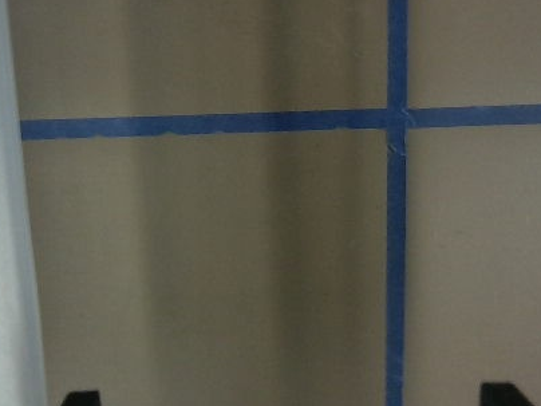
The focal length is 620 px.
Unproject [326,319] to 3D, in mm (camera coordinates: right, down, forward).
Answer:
(30, 63, 342)

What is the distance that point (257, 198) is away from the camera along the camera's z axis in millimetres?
325

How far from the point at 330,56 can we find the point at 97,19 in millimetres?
117

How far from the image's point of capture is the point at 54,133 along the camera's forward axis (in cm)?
31.1

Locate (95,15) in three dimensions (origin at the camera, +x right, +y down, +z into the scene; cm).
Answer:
(-8.6, -9.2, 29.9)

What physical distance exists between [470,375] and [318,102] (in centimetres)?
17.3

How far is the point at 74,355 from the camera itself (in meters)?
0.340

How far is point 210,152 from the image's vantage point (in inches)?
12.51

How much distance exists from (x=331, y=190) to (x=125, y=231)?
11.0cm

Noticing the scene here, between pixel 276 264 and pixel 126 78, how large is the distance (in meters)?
0.124

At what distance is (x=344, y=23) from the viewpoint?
1.005 ft

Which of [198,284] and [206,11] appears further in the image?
[198,284]

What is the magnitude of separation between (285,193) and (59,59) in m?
0.133

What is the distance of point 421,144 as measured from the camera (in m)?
0.322

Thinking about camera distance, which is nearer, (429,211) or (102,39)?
(102,39)

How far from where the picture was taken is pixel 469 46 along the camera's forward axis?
31.2cm

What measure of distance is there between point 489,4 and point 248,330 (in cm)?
20.8

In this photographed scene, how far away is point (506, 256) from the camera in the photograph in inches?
13.30

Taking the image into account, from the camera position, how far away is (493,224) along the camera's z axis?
0.333m

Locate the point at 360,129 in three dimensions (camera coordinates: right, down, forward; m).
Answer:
(0.046, -0.038, 0.319)
